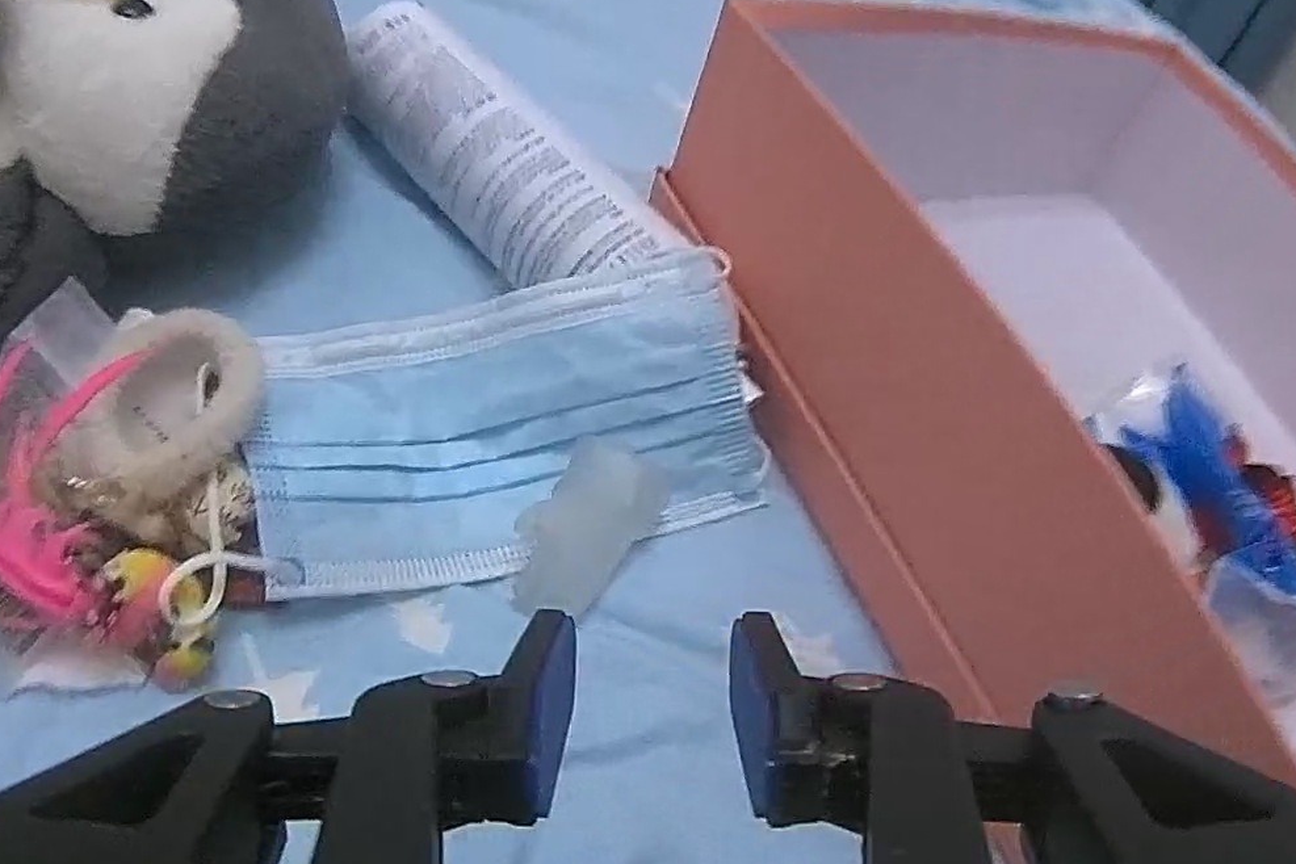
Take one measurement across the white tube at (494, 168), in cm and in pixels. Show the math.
Actual size ~ 5.7 cm
Edges: (447, 220), (546, 111)
Size in pixels = sqrt((546 - 447)**2 + (220 - 111)**2) = 147 px
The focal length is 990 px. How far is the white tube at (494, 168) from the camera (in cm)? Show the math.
Distance from the camera = focal length * actual size / size in pixels = 990 * 5.7 / 147 = 38.4 cm
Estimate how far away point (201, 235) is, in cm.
31.8
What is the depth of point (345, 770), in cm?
8.1
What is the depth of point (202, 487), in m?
0.27
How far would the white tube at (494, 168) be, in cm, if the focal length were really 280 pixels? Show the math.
Distance from the camera = focal length * actual size / size in pixels = 280 * 5.7 / 147 = 10.9 cm
